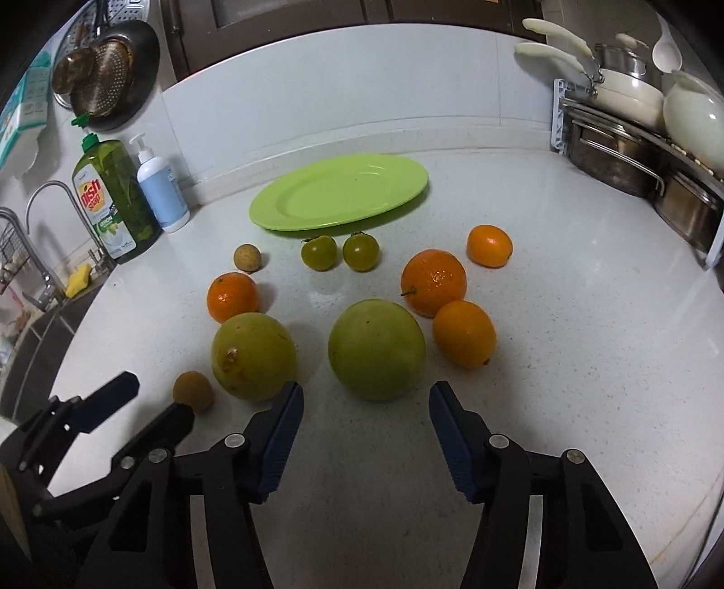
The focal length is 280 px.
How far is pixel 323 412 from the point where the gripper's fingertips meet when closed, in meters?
0.034

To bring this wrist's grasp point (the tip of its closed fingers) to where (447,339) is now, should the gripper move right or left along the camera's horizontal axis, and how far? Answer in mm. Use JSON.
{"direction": "right", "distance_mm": 41}

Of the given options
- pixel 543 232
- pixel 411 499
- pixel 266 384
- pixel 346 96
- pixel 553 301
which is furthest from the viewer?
pixel 346 96

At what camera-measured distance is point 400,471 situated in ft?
0.384

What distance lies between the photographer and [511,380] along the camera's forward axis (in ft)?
0.455

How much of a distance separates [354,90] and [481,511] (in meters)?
0.519

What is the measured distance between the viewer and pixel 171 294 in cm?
25.0

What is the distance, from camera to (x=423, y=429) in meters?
0.130

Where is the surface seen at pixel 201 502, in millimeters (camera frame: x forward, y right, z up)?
(110, -93, -108)

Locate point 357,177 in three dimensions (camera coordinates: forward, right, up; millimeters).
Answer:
(352, -12, 184)

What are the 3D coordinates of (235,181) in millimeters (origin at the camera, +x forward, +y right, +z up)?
(416, -229, 229)

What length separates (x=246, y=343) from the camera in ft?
0.411

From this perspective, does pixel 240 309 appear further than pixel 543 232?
No

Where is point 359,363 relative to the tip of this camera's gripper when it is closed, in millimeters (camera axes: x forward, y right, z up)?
(-8, -4, 14)

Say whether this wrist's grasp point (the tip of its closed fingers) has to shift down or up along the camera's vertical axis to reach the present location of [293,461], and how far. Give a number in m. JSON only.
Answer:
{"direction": "down", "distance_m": 0.041}

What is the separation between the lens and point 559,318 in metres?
0.159

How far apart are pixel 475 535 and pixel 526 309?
0.144 m

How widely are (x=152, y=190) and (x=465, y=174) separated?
1.558 ft

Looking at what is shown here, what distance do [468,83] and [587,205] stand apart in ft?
0.970

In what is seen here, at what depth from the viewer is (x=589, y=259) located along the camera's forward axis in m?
0.194

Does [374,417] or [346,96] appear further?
[346,96]

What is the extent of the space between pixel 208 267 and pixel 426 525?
0.301 metres

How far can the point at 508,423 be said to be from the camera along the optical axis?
123 millimetres

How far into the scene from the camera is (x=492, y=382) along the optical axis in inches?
5.53

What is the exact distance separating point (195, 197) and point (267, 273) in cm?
34.0

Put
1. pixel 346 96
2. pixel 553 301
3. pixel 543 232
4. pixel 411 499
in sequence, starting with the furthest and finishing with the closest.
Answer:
pixel 346 96 > pixel 543 232 > pixel 553 301 > pixel 411 499

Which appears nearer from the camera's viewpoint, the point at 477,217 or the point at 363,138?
the point at 477,217
